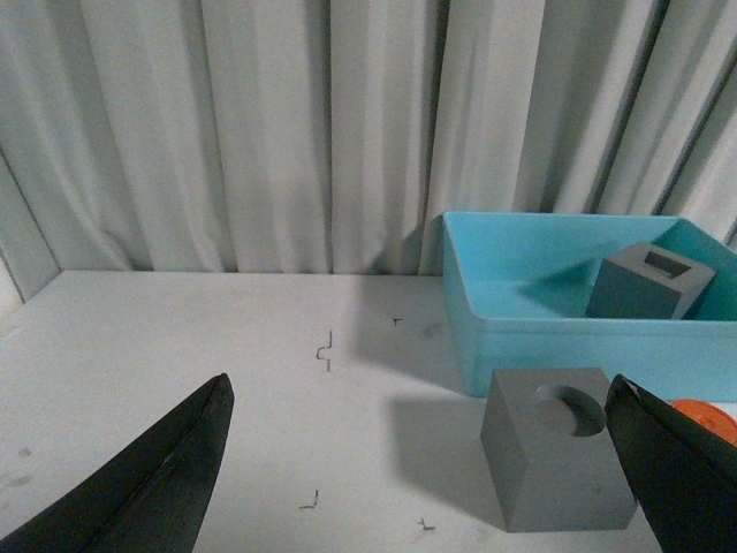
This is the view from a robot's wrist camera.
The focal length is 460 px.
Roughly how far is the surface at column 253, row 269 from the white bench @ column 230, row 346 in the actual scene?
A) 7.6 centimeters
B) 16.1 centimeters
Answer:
B)
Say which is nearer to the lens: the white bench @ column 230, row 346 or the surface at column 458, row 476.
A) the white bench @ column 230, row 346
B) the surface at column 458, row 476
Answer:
B)
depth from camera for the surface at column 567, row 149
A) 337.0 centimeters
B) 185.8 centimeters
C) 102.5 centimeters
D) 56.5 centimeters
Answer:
D)
